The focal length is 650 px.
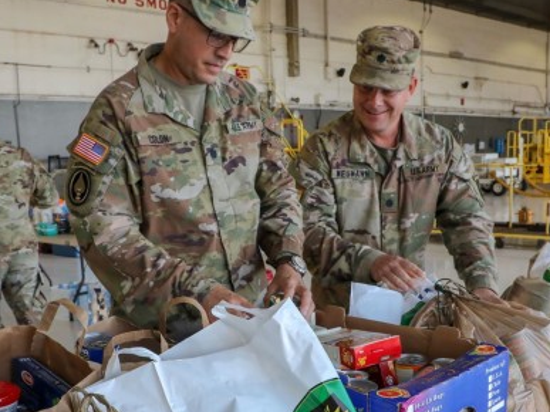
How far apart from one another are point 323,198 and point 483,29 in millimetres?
17857

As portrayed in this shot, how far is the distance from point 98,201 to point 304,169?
2.73 ft

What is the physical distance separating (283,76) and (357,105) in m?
11.5

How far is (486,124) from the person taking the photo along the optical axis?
18.6 metres

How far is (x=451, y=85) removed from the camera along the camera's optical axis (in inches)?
675

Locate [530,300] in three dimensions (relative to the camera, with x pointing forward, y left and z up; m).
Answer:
(1.72, -0.70, -0.26)

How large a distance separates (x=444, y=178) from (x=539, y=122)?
20.7 meters

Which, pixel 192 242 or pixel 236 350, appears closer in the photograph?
pixel 236 350

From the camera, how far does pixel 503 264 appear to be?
717 centimetres

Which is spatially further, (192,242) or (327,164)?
(327,164)

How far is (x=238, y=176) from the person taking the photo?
5.88 ft

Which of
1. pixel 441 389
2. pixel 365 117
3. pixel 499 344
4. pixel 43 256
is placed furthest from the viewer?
pixel 43 256

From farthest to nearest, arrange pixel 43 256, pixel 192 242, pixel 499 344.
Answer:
pixel 43 256
pixel 192 242
pixel 499 344

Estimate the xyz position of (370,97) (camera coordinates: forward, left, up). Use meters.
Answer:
(2.11, -0.31, 0.35)

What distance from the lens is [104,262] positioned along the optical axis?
5.18 ft

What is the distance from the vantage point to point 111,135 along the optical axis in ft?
5.27

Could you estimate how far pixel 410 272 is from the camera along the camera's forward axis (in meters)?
1.70

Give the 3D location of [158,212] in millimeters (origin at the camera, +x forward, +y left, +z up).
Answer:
(1709, 303, -17)

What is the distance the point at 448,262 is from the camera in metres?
7.63

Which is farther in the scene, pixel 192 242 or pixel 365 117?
pixel 365 117

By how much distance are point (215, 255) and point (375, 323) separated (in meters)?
0.60

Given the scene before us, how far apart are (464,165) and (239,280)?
2.99 feet

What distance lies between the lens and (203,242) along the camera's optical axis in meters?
1.76
